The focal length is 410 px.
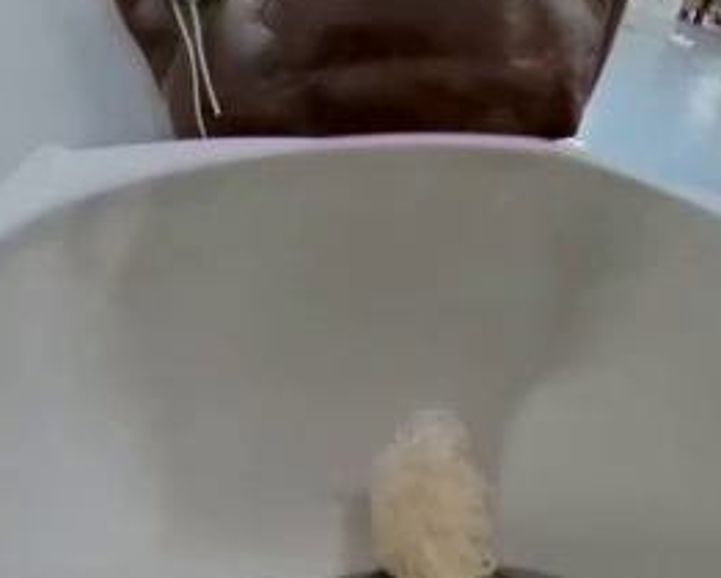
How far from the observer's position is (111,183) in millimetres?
183

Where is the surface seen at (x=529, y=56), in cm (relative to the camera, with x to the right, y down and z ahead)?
(10.3, -15.4, 24.6)

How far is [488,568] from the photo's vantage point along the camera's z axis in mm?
75

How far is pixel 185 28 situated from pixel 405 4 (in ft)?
0.451

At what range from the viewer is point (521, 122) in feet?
0.894

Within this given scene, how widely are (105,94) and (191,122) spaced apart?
6.9 centimetres

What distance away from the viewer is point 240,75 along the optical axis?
0.906 feet

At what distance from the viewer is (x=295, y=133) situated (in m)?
0.303

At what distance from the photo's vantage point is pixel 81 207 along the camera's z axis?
0.174 meters

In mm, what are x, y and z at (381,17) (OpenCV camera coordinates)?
(9, -171, 248)

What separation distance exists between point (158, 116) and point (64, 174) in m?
0.156

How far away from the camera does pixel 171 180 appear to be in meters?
0.171

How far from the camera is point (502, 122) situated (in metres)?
0.275

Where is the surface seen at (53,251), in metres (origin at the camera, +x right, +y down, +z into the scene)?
(-0.126, -0.019, 0.158)

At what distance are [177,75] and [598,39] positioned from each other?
288mm

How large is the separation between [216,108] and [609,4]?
27.1 centimetres

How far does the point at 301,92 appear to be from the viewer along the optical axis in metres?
0.284
